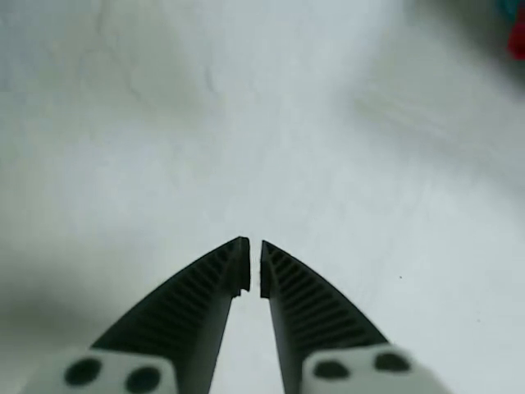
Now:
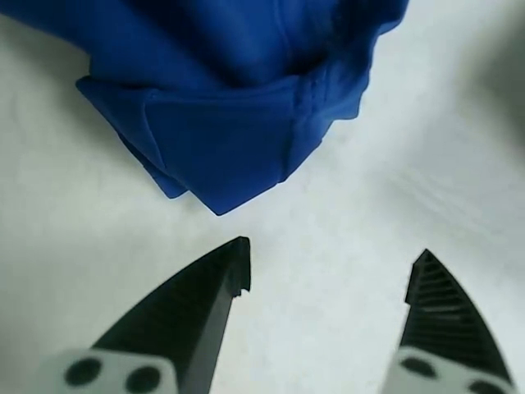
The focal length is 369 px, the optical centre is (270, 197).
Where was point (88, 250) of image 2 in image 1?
[95, 197]
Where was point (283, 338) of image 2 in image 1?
hidden
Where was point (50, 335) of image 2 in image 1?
[76, 275]
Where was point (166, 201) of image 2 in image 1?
[154, 145]
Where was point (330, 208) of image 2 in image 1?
[301, 132]
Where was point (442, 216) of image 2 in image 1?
[407, 125]
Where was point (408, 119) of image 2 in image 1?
[361, 37]
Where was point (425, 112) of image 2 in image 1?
[376, 29]
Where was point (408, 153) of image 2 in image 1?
[366, 70]
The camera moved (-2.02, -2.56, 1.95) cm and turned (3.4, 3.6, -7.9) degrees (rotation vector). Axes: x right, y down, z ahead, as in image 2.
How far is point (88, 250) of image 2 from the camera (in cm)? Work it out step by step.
Match in image 1: (95, 197)
Lens distortion: small
Without the rotation = (95, 197) rotated by (-3.4, -3.6, 7.9) degrees = (66, 193)
Parallax in y = 193 - 250 = -57 px
Pixels from centre = 193 - 197 = -4 px
Depth = (focal length * move down - pixels from centre * move ahead) / parallax = (369 * (-2.56) - (-4) * 1.95) / (-57) = (-944.64 - (-7.8)) / (-57) = -936.84 / (-57) = 16.4 cm
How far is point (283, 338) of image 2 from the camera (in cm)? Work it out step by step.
Match in image 1: hidden, so can't triangulate
Depth: about 17.9 cm
